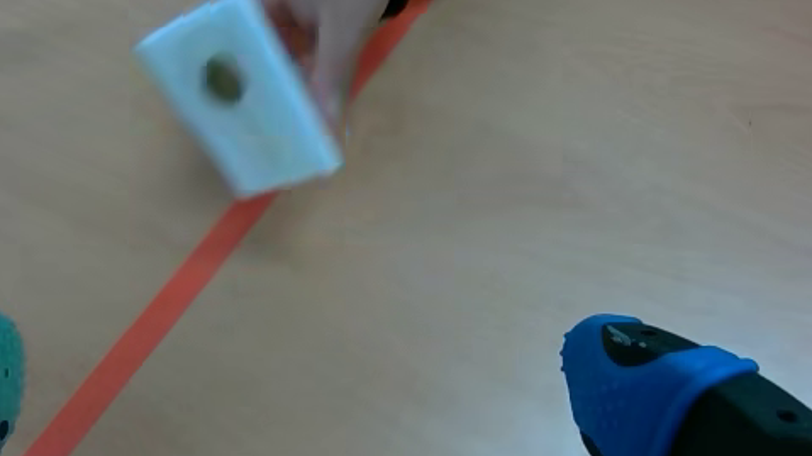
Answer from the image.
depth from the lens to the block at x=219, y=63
28.5 cm
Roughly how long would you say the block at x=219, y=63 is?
8.6 cm
